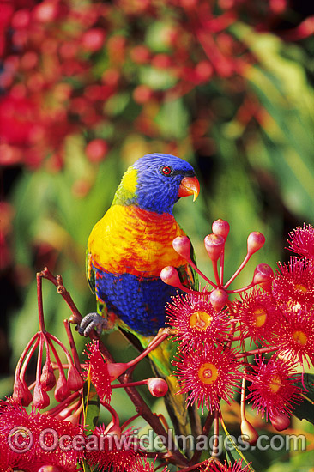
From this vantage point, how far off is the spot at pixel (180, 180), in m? ~0.611 meters
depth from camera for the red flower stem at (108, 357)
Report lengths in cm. ~52.4 centimeters
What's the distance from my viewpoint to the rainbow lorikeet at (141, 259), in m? ~0.622 meters
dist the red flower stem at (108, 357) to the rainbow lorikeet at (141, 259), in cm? ~12.2 centimeters
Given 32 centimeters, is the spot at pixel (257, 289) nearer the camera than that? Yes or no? No
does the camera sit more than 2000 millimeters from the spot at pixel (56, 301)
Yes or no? No
